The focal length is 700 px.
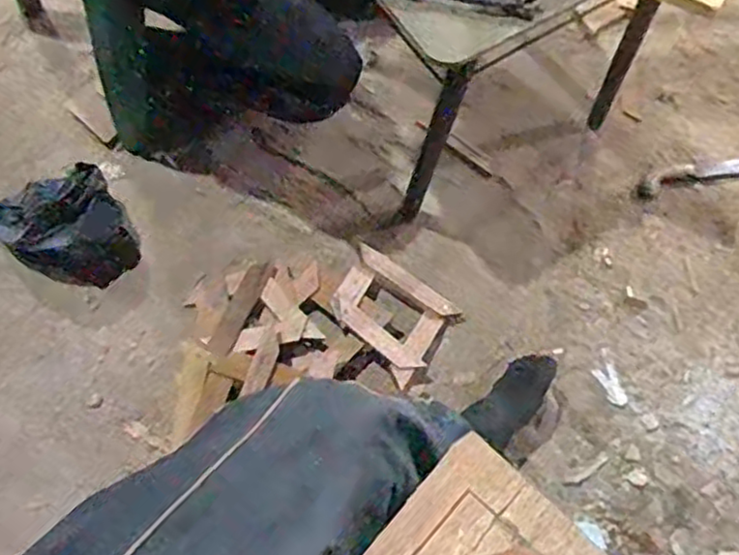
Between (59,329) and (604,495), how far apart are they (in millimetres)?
883

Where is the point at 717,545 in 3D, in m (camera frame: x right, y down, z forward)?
(0.509, 0.394, 1.066)

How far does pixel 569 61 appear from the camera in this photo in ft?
4.625

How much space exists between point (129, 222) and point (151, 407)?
12.17 inches

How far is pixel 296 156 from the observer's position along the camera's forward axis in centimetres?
126.0

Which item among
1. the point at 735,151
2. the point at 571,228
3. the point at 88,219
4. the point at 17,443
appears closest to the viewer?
the point at 17,443

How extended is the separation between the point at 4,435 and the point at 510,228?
86.5 centimetres

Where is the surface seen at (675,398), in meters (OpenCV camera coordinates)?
(0.491, 0.195, 1.164)

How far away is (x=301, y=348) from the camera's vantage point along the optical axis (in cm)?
104.8

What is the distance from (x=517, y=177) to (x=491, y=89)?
0.211m

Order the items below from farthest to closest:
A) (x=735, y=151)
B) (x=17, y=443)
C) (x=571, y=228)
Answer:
(x=735, y=151)
(x=571, y=228)
(x=17, y=443)

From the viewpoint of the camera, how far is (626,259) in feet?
4.057

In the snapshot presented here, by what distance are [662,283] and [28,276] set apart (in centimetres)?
105.6

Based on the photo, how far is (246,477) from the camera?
51.9cm

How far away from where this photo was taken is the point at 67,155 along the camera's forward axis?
125.8 centimetres

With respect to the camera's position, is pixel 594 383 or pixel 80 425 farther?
pixel 594 383

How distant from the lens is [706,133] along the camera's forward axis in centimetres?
136.4

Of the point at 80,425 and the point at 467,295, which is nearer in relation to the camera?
the point at 80,425

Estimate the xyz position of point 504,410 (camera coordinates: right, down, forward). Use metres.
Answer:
(0.198, 0.196, 1.054)

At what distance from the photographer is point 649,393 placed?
1160 mm

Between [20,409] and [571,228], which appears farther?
[571,228]

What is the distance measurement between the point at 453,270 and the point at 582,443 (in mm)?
336

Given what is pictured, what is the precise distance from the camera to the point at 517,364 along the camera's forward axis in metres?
1.120
